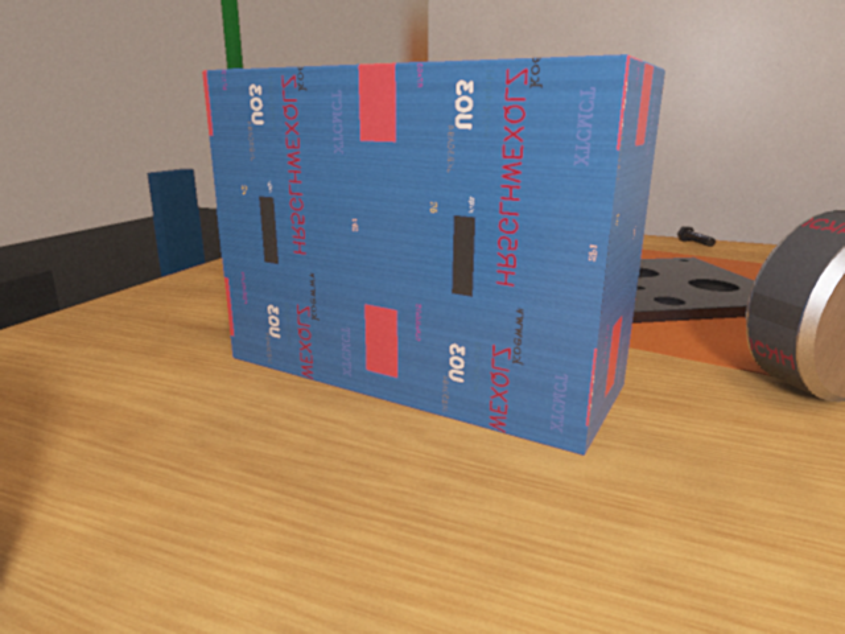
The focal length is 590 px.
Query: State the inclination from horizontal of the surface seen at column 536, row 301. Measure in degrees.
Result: ~90 degrees
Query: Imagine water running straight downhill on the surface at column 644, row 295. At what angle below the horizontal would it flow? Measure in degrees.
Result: ~2 degrees
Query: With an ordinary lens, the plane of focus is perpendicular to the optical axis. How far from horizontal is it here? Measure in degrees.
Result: ~71 degrees
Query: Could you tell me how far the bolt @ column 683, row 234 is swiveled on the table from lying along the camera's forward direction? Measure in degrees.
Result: ~10 degrees
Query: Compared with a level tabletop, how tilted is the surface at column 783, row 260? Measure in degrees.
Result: ~57 degrees
